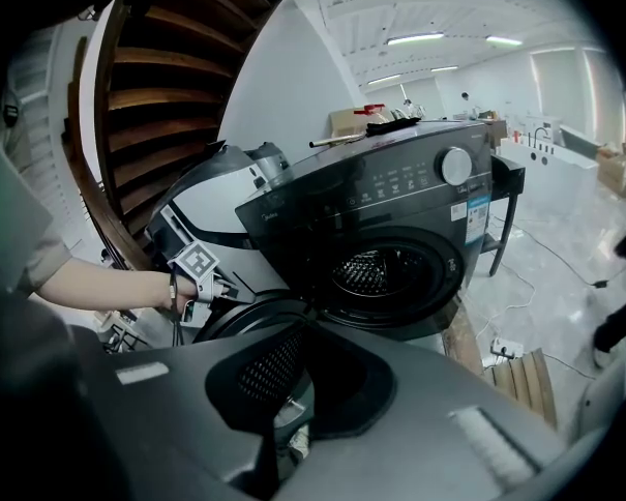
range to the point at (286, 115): 120.4 cm
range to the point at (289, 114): 119.7 cm
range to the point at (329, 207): 30.0 cm
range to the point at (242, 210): 36.4 cm
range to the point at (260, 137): 135.1 cm
